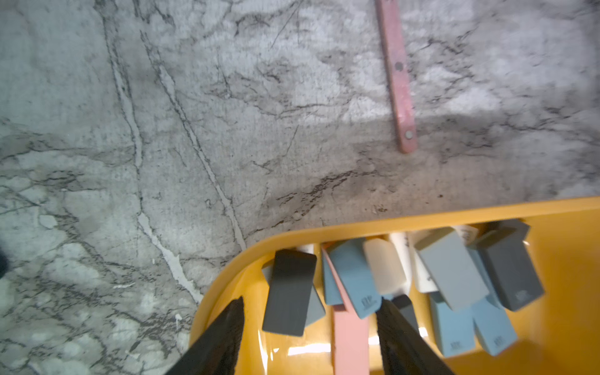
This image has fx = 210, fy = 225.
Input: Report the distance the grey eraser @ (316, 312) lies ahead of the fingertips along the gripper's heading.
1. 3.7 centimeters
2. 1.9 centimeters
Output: 2. 1.9 centimeters
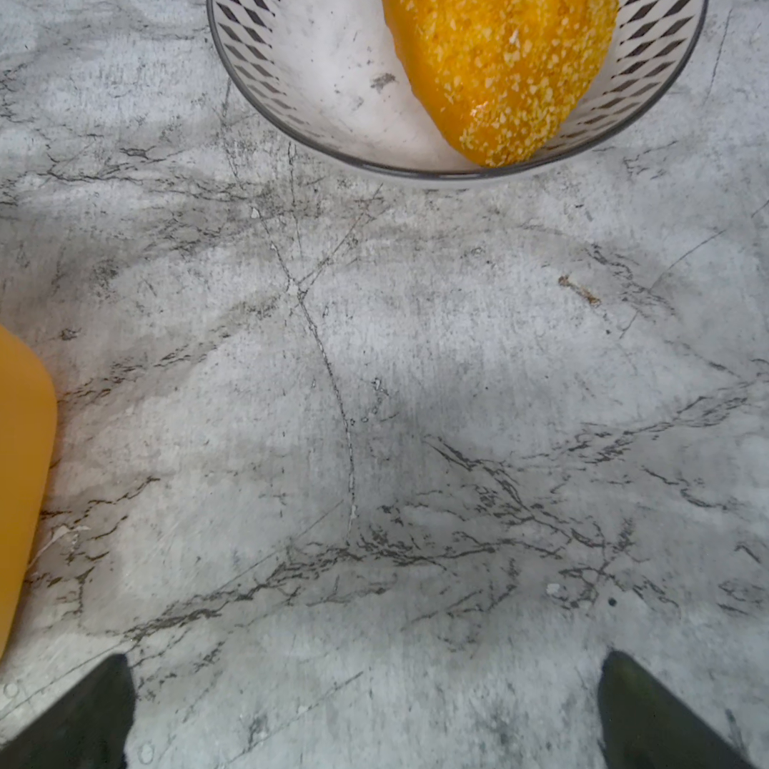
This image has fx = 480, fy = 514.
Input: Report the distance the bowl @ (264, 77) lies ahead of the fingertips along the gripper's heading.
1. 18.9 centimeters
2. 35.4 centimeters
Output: 1. 18.9 centimeters
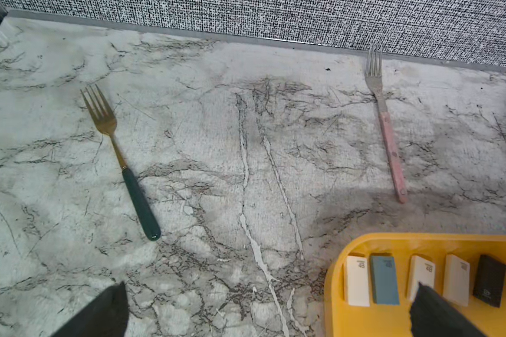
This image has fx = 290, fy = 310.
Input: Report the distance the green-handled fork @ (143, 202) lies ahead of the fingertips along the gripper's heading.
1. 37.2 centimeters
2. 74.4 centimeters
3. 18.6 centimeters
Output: 3. 18.6 centimeters
